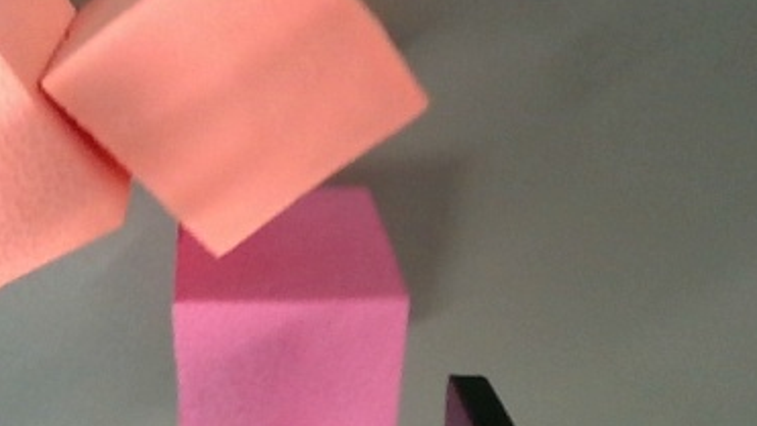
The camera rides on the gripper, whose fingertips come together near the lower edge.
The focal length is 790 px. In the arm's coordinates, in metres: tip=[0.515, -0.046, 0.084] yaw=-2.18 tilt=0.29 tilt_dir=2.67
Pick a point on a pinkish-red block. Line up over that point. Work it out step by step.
Pinkish-red block: at (290, 323)
Where the gripper would land: (215, 315)
Gap right in the picture ≈ 0.019 m
Gap up in the picture ≈ -0.004 m
Picture right, in the arm's axes = (cos(yaw), sin(yaw)) = (cos(-2.18), sin(-2.18)) = (-0.572, -0.820)
Picture up, in the arm's axes = (-sin(yaw), cos(yaw)) = (0.820, -0.572)
Move = gap right × picture right + gap up × picture up = 0.019 × (-0.572, -0.820) + (-0.004) × (0.820, -0.572) = (-0.014, -0.013) m
Target = tip + move = (0.515, -0.046) + (-0.014, -0.013) = (0.501, -0.059) m
Distance to move = √((-0.014)² + (-0.013)²) = 0.019 m
Lined up before moving (within 0.02 m)? 0.019 < 0.02, so yes
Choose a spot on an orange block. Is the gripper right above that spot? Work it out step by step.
Orange block: at (227, 68)
Where the gripper would land: (215, 315)
Gap right in the picture ≈ 0.005 m
Gap up in the picture ≈ 0.066 m
Picture right, in the arm's axes = (cos(yaw), sin(yaw)) = (cos(-2.18), sin(-2.18)) = (-0.572, -0.820)
Picture up, in the arm's axes = (-sin(yaw), cos(yaw)) = (0.820, -0.572)
Move = gap right × picture right + gap up × picture up = 0.005 × (-0.572, -0.820) + 0.066 × (0.820, -0.572) = (0.051, -0.042) m
Target = tip + move = (0.515, -0.046) + (0.051, -0.042) = (0.566, -0.088) m
Distance to move = √(0.051² + (-0.042)²) = 0.066 m
Lined up (within 0.02 m)? 0.066 ≥ 0.02, so no
